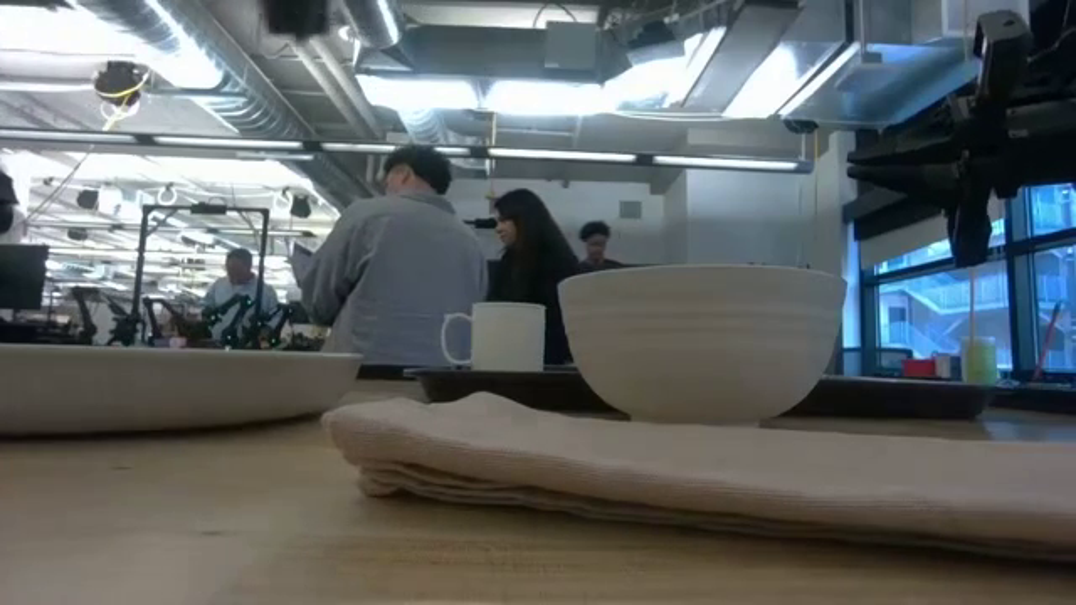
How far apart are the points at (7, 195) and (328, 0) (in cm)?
29.2
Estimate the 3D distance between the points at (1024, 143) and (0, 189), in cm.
72.2
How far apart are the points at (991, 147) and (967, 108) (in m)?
0.031
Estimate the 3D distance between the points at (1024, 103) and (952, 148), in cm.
7.1
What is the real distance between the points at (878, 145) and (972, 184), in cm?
7.4
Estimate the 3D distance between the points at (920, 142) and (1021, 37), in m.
0.083
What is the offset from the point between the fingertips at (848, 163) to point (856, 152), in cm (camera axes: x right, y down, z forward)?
0.2, -0.7, -0.8
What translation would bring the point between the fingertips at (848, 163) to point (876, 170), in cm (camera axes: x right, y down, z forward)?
1.8, 0.8, -0.9
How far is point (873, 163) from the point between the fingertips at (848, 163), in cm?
2.2
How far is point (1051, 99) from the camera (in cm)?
38.5
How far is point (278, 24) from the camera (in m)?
0.495
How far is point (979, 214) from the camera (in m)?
0.431
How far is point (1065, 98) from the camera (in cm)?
38.3
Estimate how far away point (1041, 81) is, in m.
0.396
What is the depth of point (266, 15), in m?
0.488
